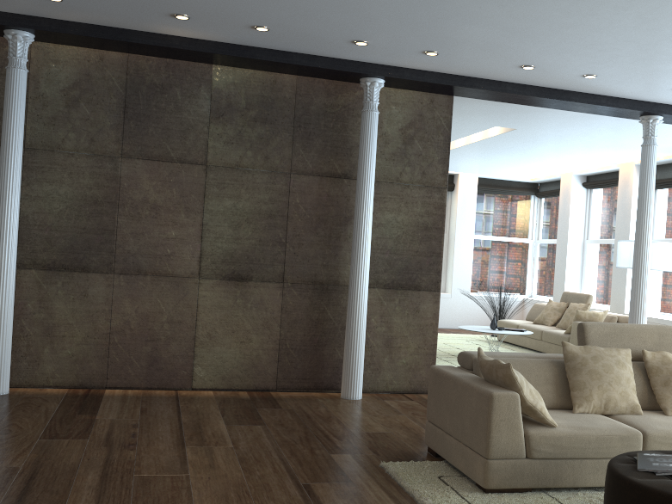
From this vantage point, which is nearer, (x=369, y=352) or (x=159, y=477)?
(x=159, y=477)

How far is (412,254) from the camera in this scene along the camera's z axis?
7287 mm

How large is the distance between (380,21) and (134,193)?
2644 mm

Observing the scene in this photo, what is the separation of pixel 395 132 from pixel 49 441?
4.06m

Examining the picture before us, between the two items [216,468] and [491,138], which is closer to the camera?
[216,468]

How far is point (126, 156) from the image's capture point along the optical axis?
22.0 ft

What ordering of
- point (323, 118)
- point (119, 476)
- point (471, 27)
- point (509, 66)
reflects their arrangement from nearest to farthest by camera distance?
1. point (119, 476)
2. point (471, 27)
3. point (509, 66)
4. point (323, 118)

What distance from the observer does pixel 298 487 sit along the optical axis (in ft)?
13.8

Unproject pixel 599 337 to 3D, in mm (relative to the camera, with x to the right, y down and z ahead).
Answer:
(1799, 585, 5127)

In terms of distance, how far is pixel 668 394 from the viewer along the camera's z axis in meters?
4.91

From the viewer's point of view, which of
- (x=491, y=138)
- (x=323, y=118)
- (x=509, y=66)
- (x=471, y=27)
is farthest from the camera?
(x=491, y=138)

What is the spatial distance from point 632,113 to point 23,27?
5596mm

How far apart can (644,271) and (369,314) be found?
112 inches

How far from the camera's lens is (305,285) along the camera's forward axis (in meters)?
7.05

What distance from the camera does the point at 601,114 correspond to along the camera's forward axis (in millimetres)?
7668

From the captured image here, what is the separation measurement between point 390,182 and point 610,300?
6.93m

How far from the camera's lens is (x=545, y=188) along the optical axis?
1496 centimetres

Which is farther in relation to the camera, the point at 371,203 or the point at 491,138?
the point at 491,138

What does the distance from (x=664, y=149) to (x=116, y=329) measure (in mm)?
7439

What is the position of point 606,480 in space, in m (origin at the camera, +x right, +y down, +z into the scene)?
(1.33, 1.12, 3.68)

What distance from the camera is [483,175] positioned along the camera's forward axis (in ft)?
48.3

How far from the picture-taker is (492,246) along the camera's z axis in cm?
1513

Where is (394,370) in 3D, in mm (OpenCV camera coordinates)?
(560, 1130, 7258)
